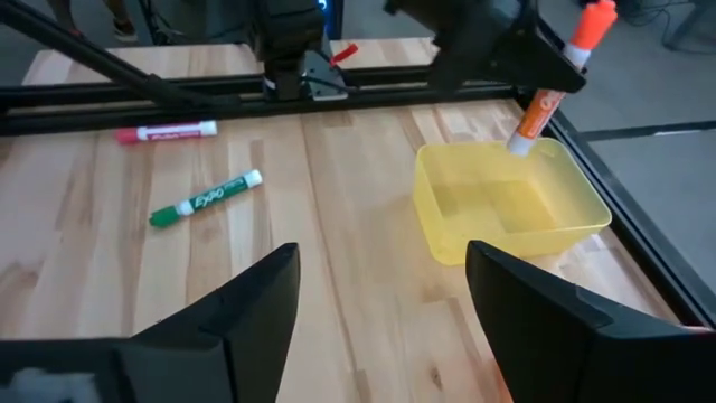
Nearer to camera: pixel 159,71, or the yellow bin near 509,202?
yellow bin near 509,202
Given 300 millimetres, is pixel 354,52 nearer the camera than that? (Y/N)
N
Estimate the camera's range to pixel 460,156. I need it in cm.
42.7
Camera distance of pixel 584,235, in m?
0.369
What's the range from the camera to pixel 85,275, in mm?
349
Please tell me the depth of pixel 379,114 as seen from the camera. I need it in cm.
53.7
